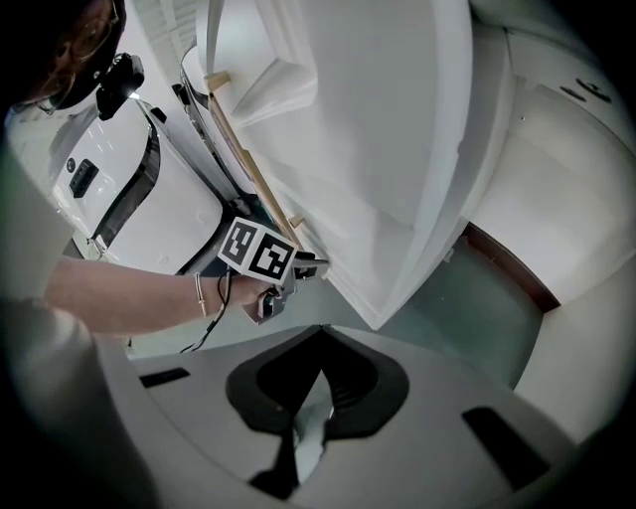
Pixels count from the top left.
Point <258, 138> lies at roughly 14.3 cm from the camera.
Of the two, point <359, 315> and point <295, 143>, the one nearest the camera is point <295, 143>.
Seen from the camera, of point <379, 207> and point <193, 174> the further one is point <193, 174>.
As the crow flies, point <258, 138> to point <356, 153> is 15.6 cm.
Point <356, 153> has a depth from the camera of 5.5 cm.
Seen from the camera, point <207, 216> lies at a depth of 60.9 cm.
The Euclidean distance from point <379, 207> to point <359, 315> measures 42.2 cm.
